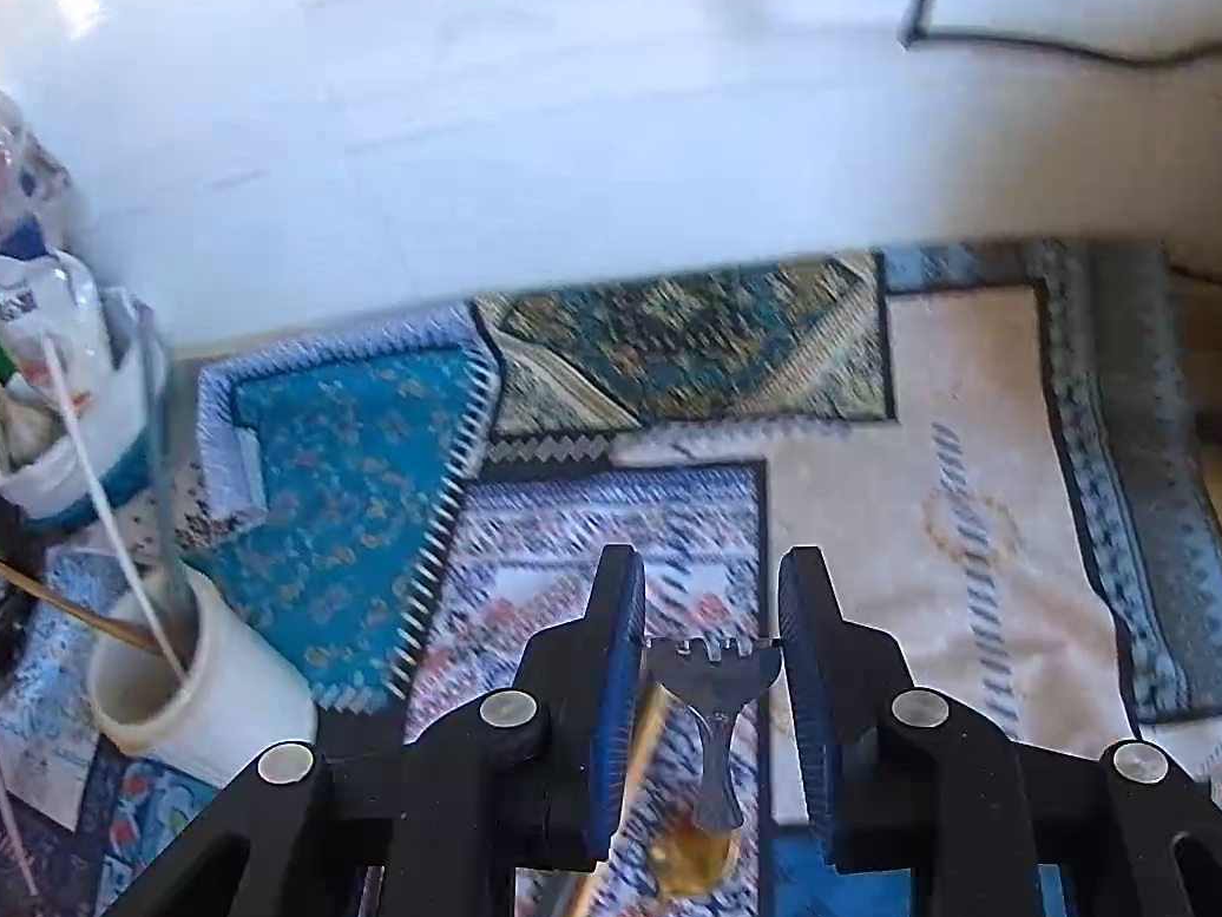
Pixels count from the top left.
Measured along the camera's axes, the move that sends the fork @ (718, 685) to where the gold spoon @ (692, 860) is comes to 0.3 inches left, 5.2 inches down and 4.7 inches forward.
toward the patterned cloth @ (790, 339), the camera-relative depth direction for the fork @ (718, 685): farther
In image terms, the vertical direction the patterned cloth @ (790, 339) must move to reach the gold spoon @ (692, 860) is down.
